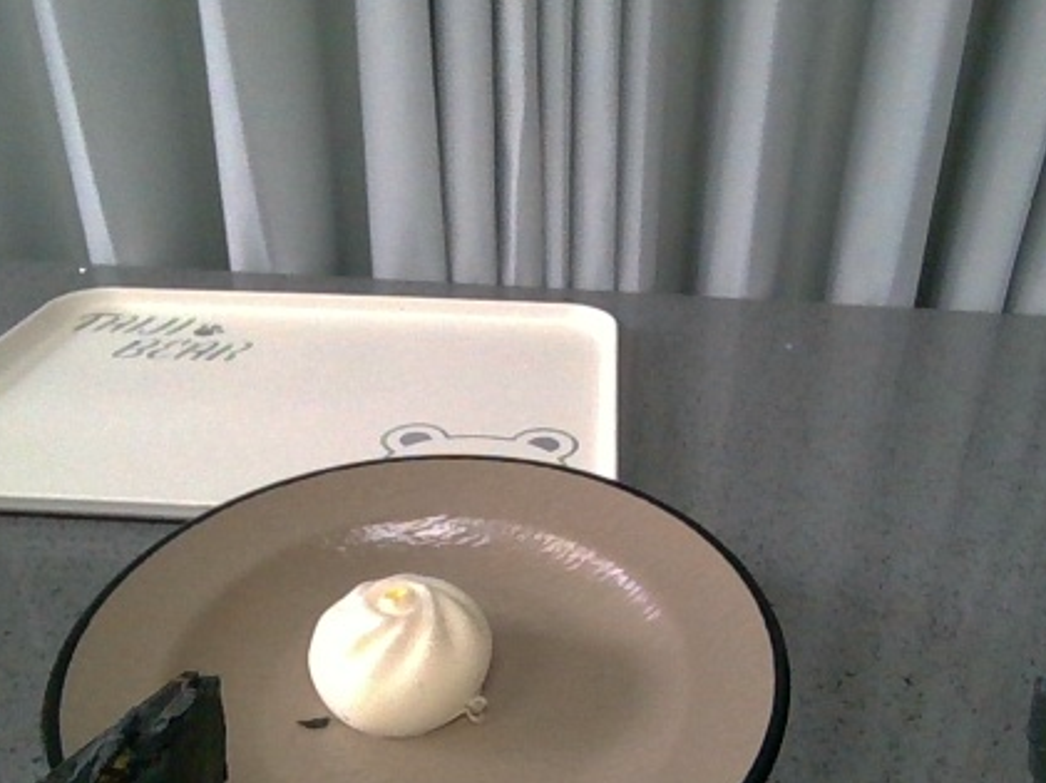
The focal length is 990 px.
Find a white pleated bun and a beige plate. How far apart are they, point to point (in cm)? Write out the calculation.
White pleated bun: at (401, 654), depth ≈ 29.7 cm
Beige plate: at (649, 669), depth ≈ 32.6 cm
Difference in the image plane ≈ 7.9 cm
Depth difference = 32.6 − 29.7 = 2.9 cm
Distance = √(difference in the image plane² + depth difference²) = √(7.9² + 2.9²) = 8.4 cm
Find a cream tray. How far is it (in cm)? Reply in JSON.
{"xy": [103, 408], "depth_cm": 54.7}
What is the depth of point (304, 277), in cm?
74.0
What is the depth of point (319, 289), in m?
0.721
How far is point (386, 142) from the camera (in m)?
0.686
